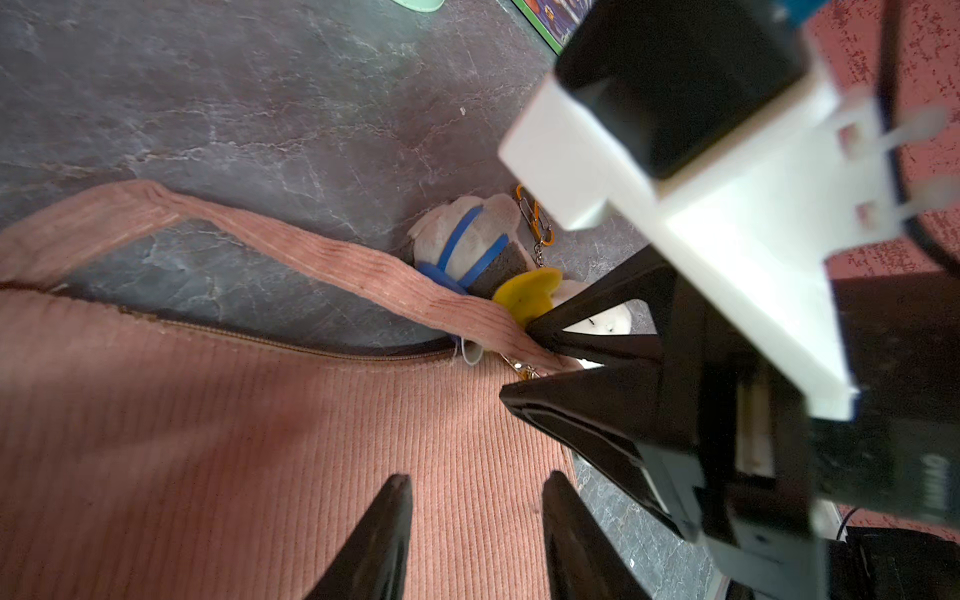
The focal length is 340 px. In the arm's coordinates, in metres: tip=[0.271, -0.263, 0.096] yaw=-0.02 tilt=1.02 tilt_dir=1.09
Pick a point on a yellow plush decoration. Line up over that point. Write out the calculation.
Yellow plush decoration: at (525, 292)
Spot straight below the gripper: (383, 475)
Gap right in the picture ≈ 0.047 m
Gap up in the picture ≈ 0.077 m
Picture right, in the arm's axes = (cos(yaw), sin(yaw)) = (cos(-0.02), sin(-0.02)) = (1.000, -0.020)
Picture up, in the arm's axes = (-sin(yaw), cos(yaw)) = (0.020, 1.000)
Move = gap right × picture right + gap up × picture up = 0.047 × (1.000, -0.020) + 0.077 × (0.020, 1.000) = (0.049, 0.076) m
New position = tip + move = (0.271, -0.263) + (0.049, 0.076) = (0.320, -0.187) m
Length of the move = √(0.049² + 0.076²) = 0.090 m
Lined up before the move (within 0.02 m)? 0.090 ≥ 0.02, so no
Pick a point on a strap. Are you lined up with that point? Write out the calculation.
Strap: at (105, 230)
Spot straight below the gripper: (383, 475)
Gap right in the picture ≈ -0.113 m
Gap up in the picture ≈ 0.082 m
Picture right, in the arm's axes = (cos(yaw), sin(yaw)) = (cos(-0.02), sin(-0.02)) = (1.000, -0.020)
Picture up, in the arm's axes = (-sin(yaw), cos(yaw)) = (0.020, 1.000)
Move = gap right × picture right + gap up × picture up = -0.113 × (1.000, -0.020) + 0.082 × (0.020, 1.000) = (-0.111, 0.084) m
New position = tip + move = (0.271, -0.263) + (-0.111, 0.084) = (0.160, -0.179) m
Length of the move = √((-0.111)² + 0.084²) = 0.139 m
Lined up (within 0.02 m)? 0.139 ≥ 0.02, so no
